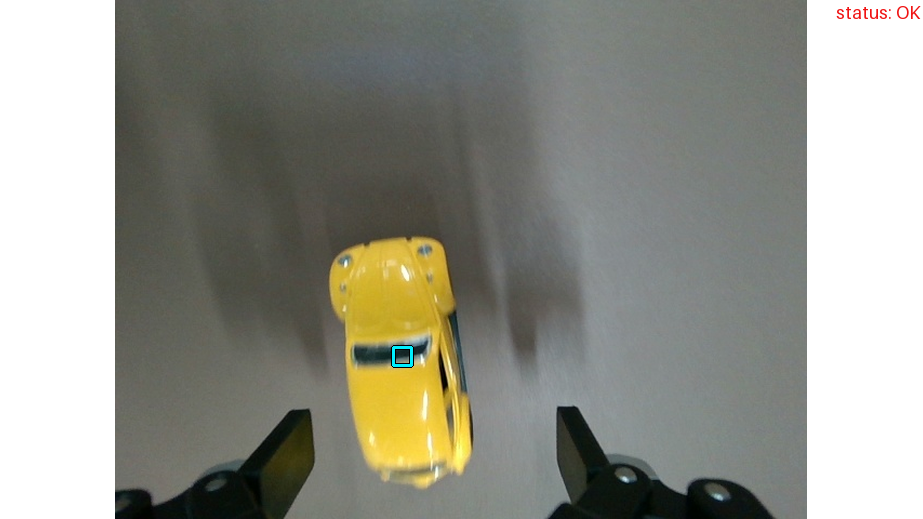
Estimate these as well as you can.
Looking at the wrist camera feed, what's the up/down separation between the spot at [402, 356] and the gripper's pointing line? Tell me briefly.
Nudge it 2.9 cm up.
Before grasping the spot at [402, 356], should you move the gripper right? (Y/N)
N
